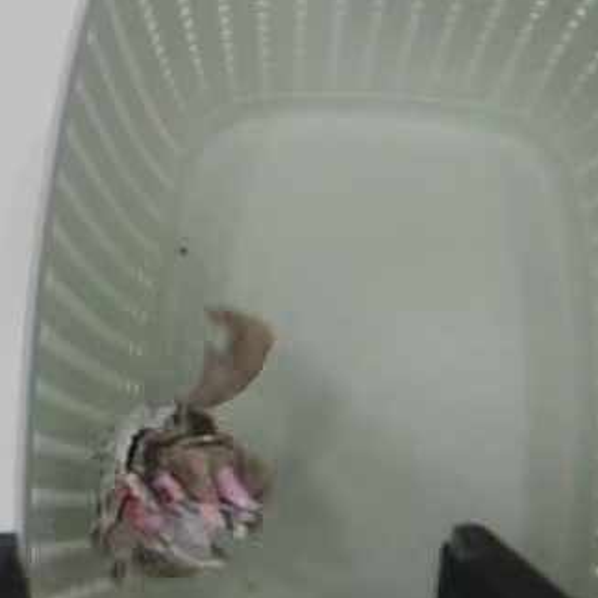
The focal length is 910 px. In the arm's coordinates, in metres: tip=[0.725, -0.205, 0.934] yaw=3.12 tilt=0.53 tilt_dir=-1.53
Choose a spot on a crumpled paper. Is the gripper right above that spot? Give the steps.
Crumpled paper: pixel (178, 495)
Where the gripper would land: (238, 504)
Gap right in the picture ≈ -0.015 m
Gap up in the picture ≈ 0.004 m
Picture right, in the arm's axes = (cos(yaw), sin(yaw)) = (cos(3.12), sin(3.12)) = (-1.000, 0.022)
Picture up, in the arm's axes = (-sin(yaw), cos(yaw)) = (-0.022, -1.000)
Move = gap right × picture right + gap up × picture up = -0.015 × (-1.000, 0.022) + 0.004 × (-0.022, -1.000) = (0.015, -0.004) m
New position = tip + move = (0.725, -0.205) + (0.015, -0.004) = (0.740, -0.209) m
Distance to move = √(0.015² + (-0.004)²) = 0.016 m
Lined up (within 0.02 m)? 0.016 < 0.02, so yes
